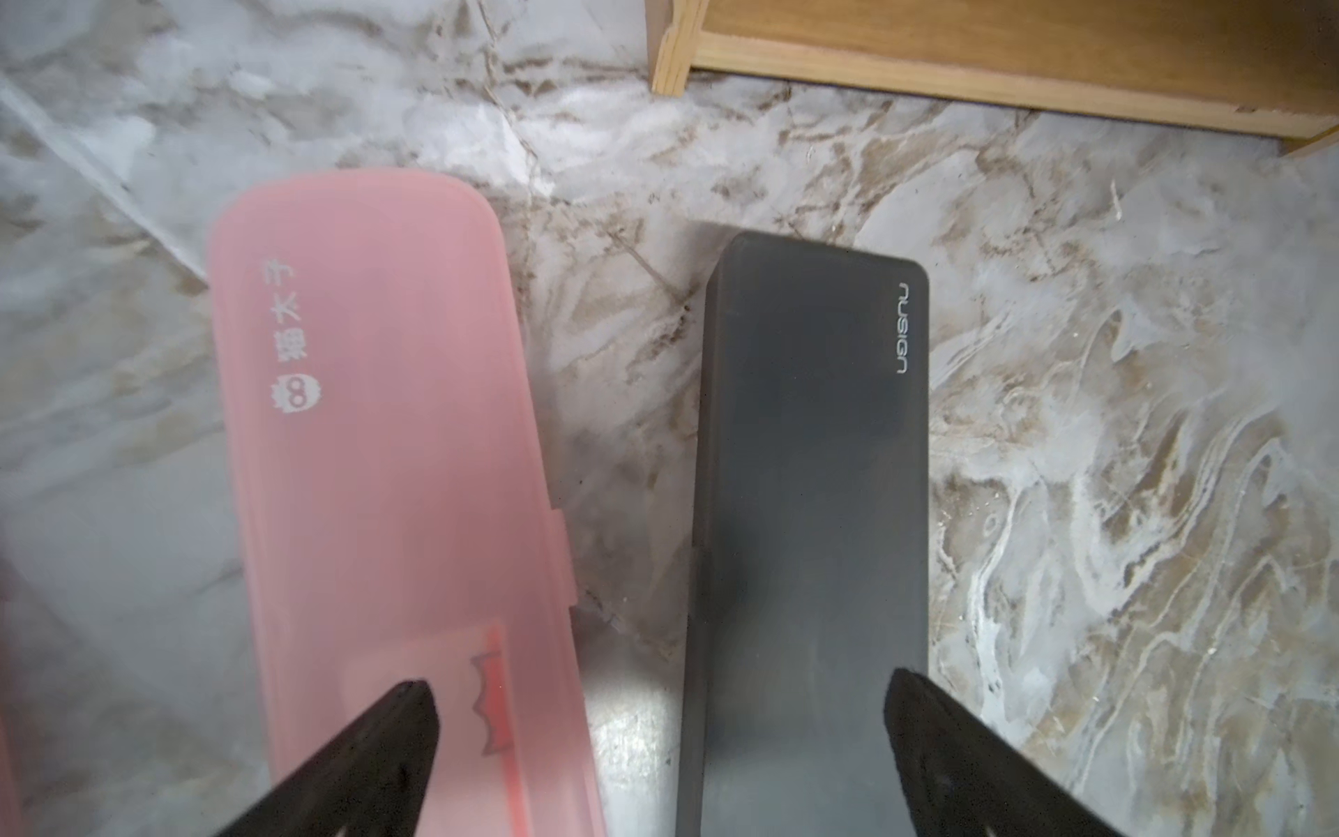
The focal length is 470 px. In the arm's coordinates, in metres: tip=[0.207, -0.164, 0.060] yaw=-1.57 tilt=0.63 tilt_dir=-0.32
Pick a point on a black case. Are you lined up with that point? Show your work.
Black case: at (811, 507)
Spot straight below the gripper: (624, 630)
Offset right in the image ≈ 0.050 m
Offset up in the image ≈ 0.036 m
Image right, in the arm's axes = (cos(yaw), sin(yaw)) = (cos(-1.57), sin(-1.57)) = (0.001, -1.000)
Image up, in the arm's axes = (-sin(yaw), cos(yaw)) = (1.000, 0.001)
Move = offset right · image right + offset up · image up = 0.050 · (0.001, -1.000) + 0.036 · (1.000, 0.001) = (0.036, -0.050) m
Target = tip + move = (0.207, -0.164) + (0.036, -0.050) = (0.243, -0.214) m
Distance to move = √(0.036² + (-0.050)²) = 0.062 m
Lined up (within 0.02 m)? 0.062 ≥ 0.02, so no
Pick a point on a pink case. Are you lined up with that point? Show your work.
Pink case: at (406, 536)
Spot straight below the gripper: (624, 630)
Offset right in the image ≈ -0.058 m
Offset up in the image ≈ 0.030 m
Image right, in the arm's axes = (cos(yaw), sin(yaw)) = (cos(-1.57), sin(-1.57)) = (0.001, -1.000)
Image up, in the arm's axes = (-sin(yaw), cos(yaw)) = (1.000, 0.001)
Move = offset right · image right + offset up · image up = -0.058 · (0.001, -1.000) + 0.030 · (1.000, 0.001) = (0.030, 0.058) m
Target = tip + move = (0.207, -0.164) + (0.030, 0.058) = (0.237, -0.106) m
Distance to move = √(0.030² + 0.058²) = 0.065 m
Lined up (within 0.02 m)? 0.065 ≥ 0.02, so no
